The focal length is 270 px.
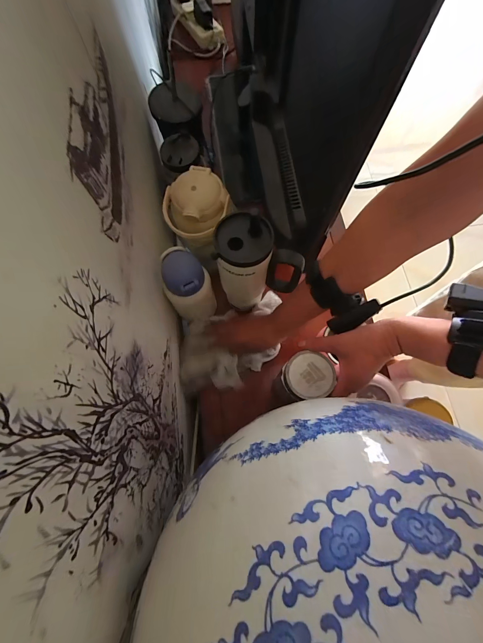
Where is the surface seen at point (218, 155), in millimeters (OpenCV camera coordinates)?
(-57, -418, 683)

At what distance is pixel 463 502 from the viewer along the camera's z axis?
0.144 m

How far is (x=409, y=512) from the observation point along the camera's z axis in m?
0.140

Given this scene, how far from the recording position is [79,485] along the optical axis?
0.181 metres

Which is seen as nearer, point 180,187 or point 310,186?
point 180,187

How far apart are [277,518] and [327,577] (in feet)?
0.106

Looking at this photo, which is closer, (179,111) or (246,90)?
(179,111)

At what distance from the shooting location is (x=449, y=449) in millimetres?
171

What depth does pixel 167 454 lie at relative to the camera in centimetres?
37.2

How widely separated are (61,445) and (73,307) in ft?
0.307

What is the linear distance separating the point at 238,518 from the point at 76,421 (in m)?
0.125

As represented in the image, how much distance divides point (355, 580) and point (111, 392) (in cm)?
21.1

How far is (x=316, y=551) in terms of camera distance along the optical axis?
13.5cm

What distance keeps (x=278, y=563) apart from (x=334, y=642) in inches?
1.31

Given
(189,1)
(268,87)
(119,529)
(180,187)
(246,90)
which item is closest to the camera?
(119,529)

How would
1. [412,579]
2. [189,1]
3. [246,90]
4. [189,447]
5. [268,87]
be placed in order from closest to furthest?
1. [412,579]
2. [189,447]
3. [268,87]
4. [246,90]
5. [189,1]

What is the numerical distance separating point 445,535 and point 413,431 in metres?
0.061

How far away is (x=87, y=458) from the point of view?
19.4cm

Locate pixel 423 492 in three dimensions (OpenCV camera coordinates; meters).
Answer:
(0.098, 0.092, 0.147)

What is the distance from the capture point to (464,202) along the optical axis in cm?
24.3

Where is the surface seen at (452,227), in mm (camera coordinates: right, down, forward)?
(204, -91, 263)

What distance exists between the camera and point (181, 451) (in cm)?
44.9

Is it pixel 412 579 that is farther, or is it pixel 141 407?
pixel 141 407
